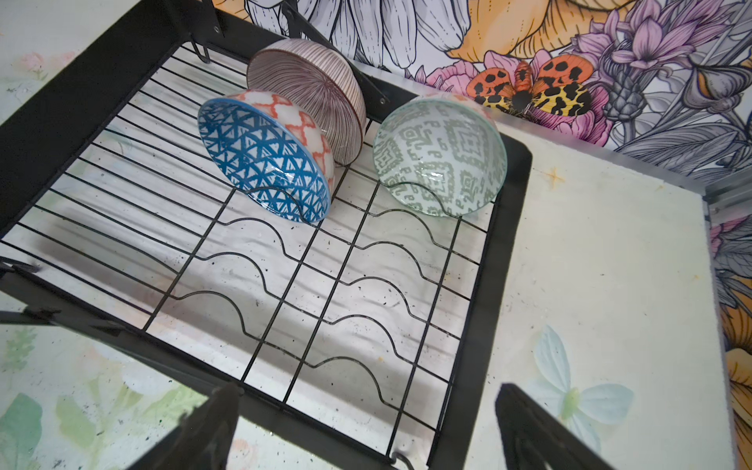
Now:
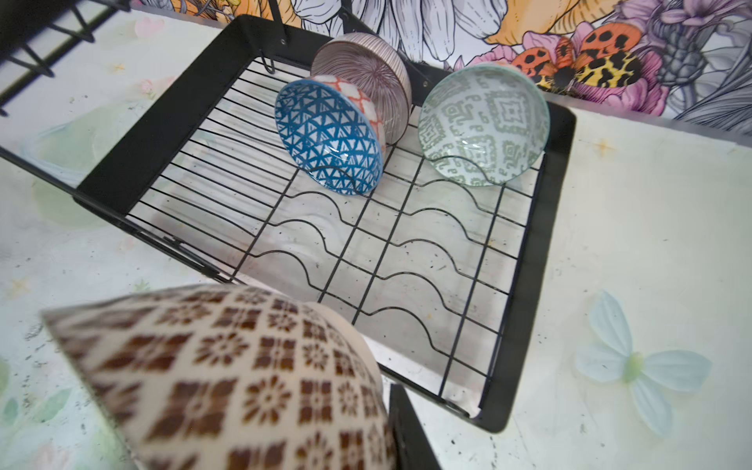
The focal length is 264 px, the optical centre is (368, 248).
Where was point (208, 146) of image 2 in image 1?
[117, 153]
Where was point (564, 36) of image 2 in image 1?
[524, 61]
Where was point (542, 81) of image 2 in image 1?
[501, 102]
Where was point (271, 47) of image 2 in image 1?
[203, 32]
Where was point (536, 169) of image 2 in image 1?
[492, 202]
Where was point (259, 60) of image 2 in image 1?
[188, 46]
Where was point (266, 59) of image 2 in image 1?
[197, 45]
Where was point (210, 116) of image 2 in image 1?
[122, 114]
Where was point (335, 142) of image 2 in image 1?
[279, 160]
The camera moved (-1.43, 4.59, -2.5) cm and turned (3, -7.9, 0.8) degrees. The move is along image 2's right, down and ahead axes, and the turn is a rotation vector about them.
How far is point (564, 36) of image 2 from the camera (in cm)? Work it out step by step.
Same point in image 1: (524, 61)
Lens distortion: small, but non-square pixels can throw off triangulation
Depth by eye ≈ 32.3 cm
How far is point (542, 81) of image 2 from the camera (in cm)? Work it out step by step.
Same point in image 1: (501, 102)
Lens distortion: small, but non-square pixels can throw off triangulation
Depth by eye ≈ 37.4 cm
